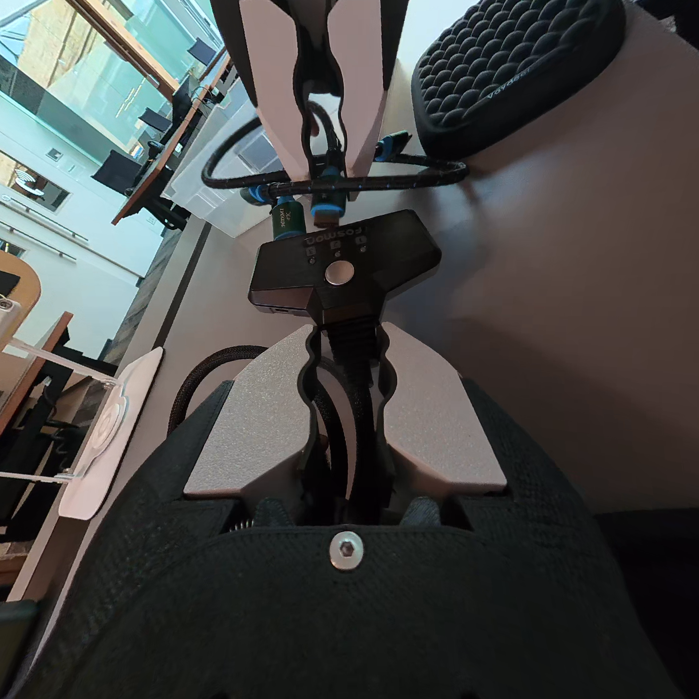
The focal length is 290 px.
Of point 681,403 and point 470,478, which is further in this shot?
point 681,403

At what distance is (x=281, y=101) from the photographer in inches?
6.15

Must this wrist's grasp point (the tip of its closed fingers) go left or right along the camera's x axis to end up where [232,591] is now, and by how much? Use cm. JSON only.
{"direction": "left", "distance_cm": 1.7}

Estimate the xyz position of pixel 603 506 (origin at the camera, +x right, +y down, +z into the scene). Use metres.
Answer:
(0.084, 0.052, 0.097)

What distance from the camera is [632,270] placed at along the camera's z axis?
0.392 feet

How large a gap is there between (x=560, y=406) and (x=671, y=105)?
15.6cm

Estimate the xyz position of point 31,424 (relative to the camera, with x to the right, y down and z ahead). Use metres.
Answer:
(-1.337, 0.315, 1.234)

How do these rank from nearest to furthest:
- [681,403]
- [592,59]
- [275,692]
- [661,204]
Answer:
1. [275,692]
2. [681,403]
3. [661,204]
4. [592,59]

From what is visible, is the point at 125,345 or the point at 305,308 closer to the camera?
the point at 305,308

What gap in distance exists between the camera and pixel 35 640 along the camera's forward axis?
0.294 m

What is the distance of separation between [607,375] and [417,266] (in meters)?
0.087

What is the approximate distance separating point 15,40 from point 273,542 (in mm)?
6427

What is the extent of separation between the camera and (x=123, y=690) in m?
0.037

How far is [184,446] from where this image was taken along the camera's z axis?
72mm

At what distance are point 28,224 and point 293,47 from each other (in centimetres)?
542.6

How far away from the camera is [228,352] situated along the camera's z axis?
152 millimetres

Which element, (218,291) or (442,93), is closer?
(442,93)

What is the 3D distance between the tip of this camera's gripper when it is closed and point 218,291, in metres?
0.322

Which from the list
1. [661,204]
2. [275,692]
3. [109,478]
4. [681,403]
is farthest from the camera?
[109,478]

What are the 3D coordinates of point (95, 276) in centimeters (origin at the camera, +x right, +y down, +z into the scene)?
(-350.1, -101.1, 404.3)

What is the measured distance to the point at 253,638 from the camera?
0.041m

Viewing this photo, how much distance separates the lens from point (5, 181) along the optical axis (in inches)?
139.85

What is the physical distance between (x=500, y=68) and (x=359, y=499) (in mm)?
274

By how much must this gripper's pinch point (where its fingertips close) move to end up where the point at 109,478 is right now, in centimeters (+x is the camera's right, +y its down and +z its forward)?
(-28.2, 16.1, 20.2)

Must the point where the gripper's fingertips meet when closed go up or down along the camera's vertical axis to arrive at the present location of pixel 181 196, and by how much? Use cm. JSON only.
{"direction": "up", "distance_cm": 18.6}

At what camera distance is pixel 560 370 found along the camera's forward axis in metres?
0.120

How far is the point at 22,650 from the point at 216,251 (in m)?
0.514
